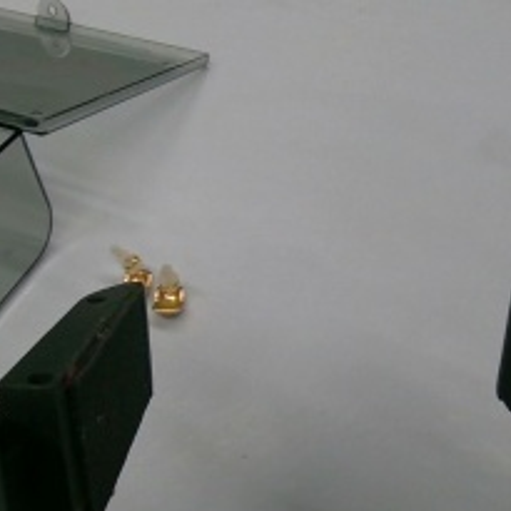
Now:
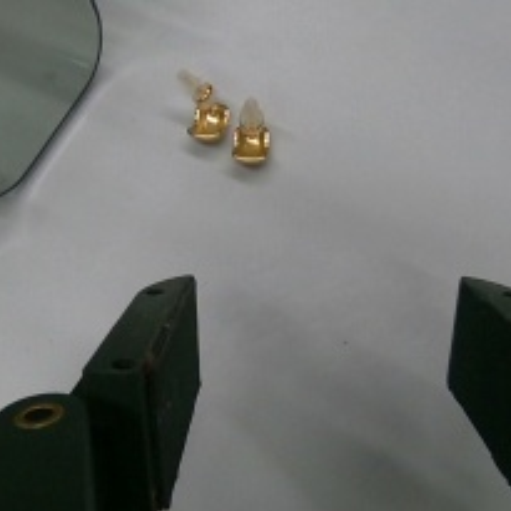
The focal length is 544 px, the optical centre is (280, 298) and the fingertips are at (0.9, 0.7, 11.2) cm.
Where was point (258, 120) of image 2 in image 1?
[173, 280]
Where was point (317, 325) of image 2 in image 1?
[221, 443]
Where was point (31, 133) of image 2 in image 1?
out of view
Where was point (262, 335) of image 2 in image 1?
[175, 454]
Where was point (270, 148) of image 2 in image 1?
[185, 302]
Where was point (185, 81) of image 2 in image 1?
[116, 253]
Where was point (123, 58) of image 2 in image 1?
[68, 238]
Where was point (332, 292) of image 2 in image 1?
[235, 415]
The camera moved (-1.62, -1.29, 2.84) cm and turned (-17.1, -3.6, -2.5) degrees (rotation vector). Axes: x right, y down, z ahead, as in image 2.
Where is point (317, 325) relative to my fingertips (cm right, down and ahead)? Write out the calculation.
In image 1: (221, 443)
Lens distortion: small
With the camera's turn undone = (221, 443) rotated by (17.1, 3.6, 2.5) degrees = (254, 275)
Disparity in x = 254 - 317 = -63 px
Pixels from centre = 254 - 280 = -26 px
Depth = (focal length * move right - pixels from centre * move ahead) / disparity = (544 * (-1.62) - (-26) * 2.84) / (-63) = (-881.28 - (-73.84)) / (-63) = -807.44 / (-63) = 12.8 cm
Right of the camera = (x - centre x) * depth / focal length = (317 - 280) * 12.8 / 544 = 0.9 cm
Down from the camera = (y - centre y) * depth / focal length = (325 - 298) * 12.8 / 544 = 0.6 cm
Offset = (right, down, depth) - fingertips = (0.9, 0.6, 12.8) - (0.9, 0.7, 11.2) = (0.0, -0.1, 1.6) cm
Between the fingers? maybe
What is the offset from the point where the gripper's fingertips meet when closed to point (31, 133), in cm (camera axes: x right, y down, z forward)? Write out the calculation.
In image 1: out of view, so can't triangulate
Depth by eye ~ 14.5 cm
Right of the camera = (x - centre x) * depth / focal length = (31 - 280) * 14.5 / 544 = -6.6 cm
Down from the camera = (y - centre y) * depth / focal length = (133 - 298) * 14.5 / 544 = -4.4 cm
Offset = (right, down, depth) - fingertips = (-6.6, -4.4, 14.5) - (0.9, 0.7, 11.2) = (-7.5, -5.1, 3.3) cm
Between the fingers? no
